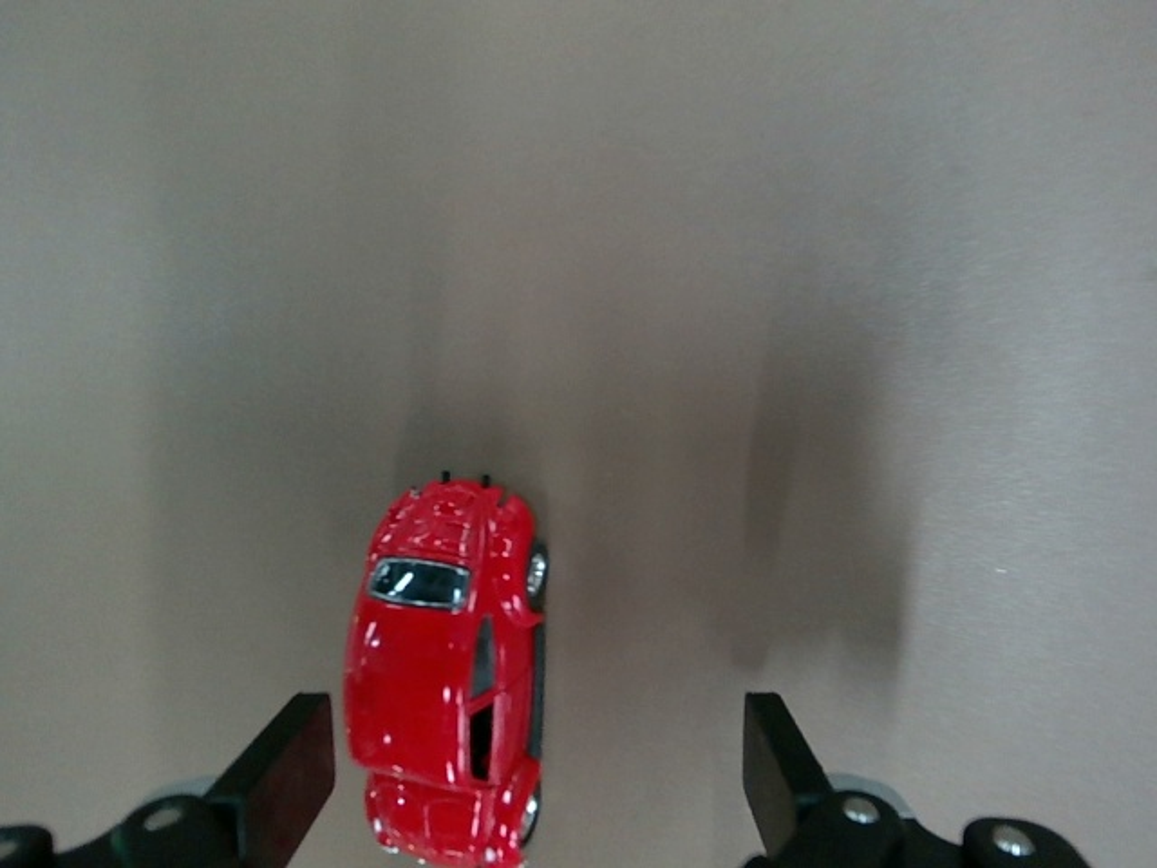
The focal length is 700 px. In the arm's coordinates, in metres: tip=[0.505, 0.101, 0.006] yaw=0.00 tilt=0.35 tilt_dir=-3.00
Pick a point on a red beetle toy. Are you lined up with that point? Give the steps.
Red beetle toy: pixel (445, 679)
Spot straight below the gripper: (540, 706)
Offset right in the picture ≈ -0.011 m
Offset up in the picture ≈ 0.015 m
Picture right, in the arm's axes = (cos(yaw), sin(yaw)) = (cos(0.00), sin(0.00)) = (1.000, 0.000)
Picture up, in the arm's axes = (-sin(yaw), cos(yaw)) = (0.000, 1.000)
Move = offset right × picture right + offset up × picture up = -0.011 × (1.000, 0.000) + 0.015 × (0.000, 1.000) = (-0.011, 0.015) m
Goal = tip + move = (0.505, 0.101) + (-0.011, 0.015) = (0.494, 0.116) m
Distance to move = √((-0.011)² + 0.015²) = 0.019 m
Lined up (within 0.02 m)? 0.019 < 0.02, so yes
